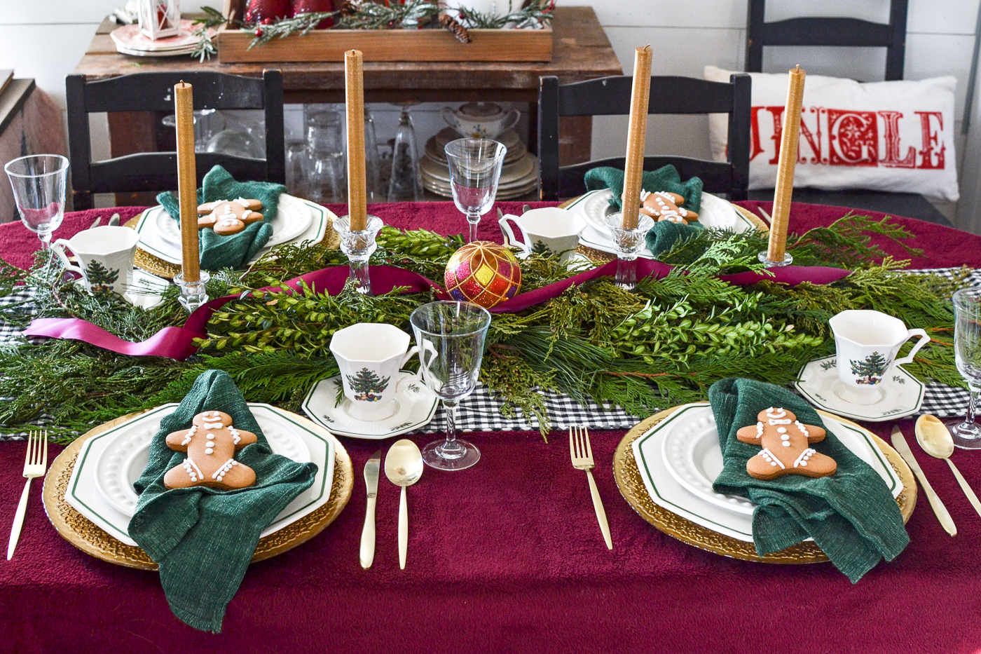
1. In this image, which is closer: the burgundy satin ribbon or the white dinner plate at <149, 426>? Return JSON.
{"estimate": "white dinner plate"}
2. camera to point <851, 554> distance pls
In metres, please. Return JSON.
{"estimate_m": 1.41}
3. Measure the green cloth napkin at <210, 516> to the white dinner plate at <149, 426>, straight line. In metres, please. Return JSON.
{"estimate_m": 0.20}
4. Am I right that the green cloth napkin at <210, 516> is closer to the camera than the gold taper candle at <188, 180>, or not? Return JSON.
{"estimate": true}
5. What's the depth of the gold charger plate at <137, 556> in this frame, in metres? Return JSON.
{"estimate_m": 1.40}
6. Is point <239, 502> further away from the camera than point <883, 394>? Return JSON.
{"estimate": false}
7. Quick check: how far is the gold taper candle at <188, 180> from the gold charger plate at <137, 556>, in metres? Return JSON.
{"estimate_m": 0.47}
